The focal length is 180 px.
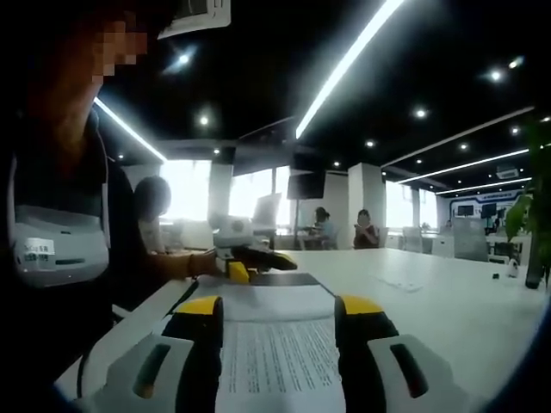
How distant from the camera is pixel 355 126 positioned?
3.013m

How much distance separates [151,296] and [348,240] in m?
5.149

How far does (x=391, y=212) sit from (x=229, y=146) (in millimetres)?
4928

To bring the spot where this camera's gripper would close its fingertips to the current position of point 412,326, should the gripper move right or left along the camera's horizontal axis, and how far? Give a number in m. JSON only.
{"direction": "right", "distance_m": 0.198}

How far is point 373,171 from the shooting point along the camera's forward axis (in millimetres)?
4352

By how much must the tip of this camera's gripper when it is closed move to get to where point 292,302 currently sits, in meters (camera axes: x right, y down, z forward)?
(0.015, 0.121, 0.197)

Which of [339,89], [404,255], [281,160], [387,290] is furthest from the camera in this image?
[339,89]

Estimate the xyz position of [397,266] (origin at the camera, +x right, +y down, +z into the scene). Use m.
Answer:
(0.468, 0.211, 0.582)

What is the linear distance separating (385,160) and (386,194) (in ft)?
4.054

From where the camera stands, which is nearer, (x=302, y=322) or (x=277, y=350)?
(x=277, y=350)

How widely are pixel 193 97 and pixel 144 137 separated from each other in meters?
1.999

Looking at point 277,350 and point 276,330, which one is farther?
point 276,330

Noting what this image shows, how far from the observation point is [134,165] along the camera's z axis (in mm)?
4099

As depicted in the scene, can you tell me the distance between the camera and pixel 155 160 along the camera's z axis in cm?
413.3

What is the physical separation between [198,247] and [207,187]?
5.339 feet

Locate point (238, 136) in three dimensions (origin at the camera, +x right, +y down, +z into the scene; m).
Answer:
(-0.885, -1.671, 3.642)

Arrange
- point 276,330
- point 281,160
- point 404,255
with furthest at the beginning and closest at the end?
1. point 281,160
2. point 404,255
3. point 276,330

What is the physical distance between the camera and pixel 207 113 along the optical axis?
2.801 metres

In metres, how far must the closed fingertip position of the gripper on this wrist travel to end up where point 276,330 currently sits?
0.145

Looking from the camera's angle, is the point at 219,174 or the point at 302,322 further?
the point at 219,174

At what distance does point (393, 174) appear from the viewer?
490.9 cm

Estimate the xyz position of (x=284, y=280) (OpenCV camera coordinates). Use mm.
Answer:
(16, 184, 474)

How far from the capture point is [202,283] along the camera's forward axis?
388 mm

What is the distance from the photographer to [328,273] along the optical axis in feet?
1.809

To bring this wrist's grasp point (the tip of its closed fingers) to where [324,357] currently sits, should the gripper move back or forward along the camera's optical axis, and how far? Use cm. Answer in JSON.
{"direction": "forward", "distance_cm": 2.7}

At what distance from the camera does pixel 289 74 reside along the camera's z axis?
1.984 metres

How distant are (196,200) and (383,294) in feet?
15.889
